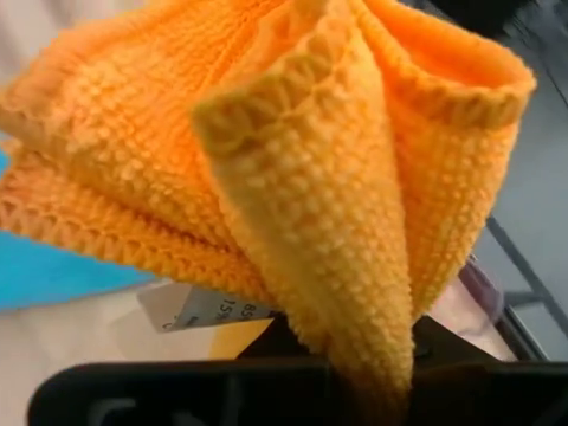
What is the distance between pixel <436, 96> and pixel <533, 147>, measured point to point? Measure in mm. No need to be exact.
roughly 2160 mm
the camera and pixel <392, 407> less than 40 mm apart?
no
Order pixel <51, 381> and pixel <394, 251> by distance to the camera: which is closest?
pixel <51, 381>
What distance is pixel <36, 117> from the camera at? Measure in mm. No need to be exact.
roughly 69 mm
